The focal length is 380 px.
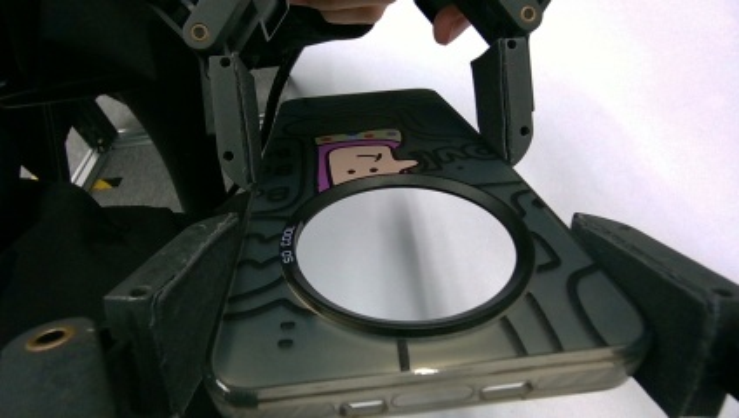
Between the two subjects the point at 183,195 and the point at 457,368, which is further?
the point at 183,195

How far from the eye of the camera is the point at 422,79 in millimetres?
332

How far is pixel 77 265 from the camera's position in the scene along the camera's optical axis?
225 millimetres

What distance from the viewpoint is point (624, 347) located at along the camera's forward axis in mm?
65

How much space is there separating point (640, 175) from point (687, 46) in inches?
7.57

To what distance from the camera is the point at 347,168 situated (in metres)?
0.114

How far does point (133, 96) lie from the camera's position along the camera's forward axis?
1.174 ft

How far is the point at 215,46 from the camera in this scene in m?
0.111

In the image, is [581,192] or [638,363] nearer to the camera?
[638,363]

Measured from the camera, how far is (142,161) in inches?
47.34

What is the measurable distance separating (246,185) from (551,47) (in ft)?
1.151

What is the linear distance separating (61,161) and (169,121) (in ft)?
3.226

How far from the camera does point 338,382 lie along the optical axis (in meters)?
0.061

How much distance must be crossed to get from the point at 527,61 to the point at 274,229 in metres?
0.095

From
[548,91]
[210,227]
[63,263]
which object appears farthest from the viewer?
[548,91]

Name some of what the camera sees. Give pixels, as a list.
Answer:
- shiny black ring (405, 256)

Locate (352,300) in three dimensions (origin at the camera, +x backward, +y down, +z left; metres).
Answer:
(-0.073, 0.018, 0.003)

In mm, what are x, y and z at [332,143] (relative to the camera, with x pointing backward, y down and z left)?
(-133, -23, 13)
